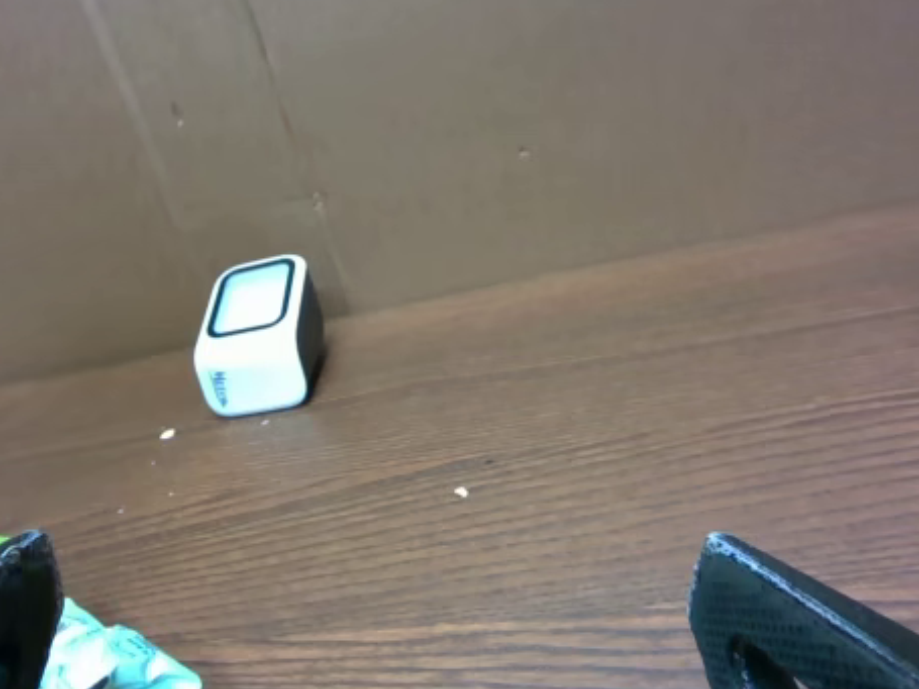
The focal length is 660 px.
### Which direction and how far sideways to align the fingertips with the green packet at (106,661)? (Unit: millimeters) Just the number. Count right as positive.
-114

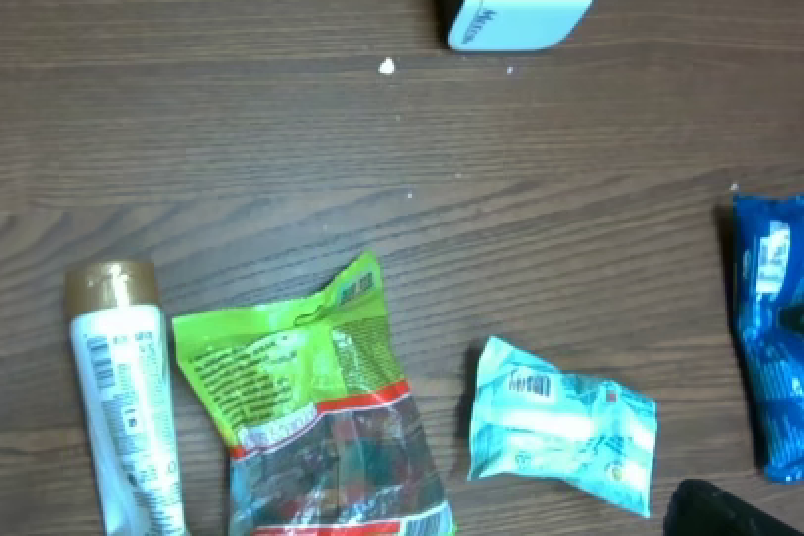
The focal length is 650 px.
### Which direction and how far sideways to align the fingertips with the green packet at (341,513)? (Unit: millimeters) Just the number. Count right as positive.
+15

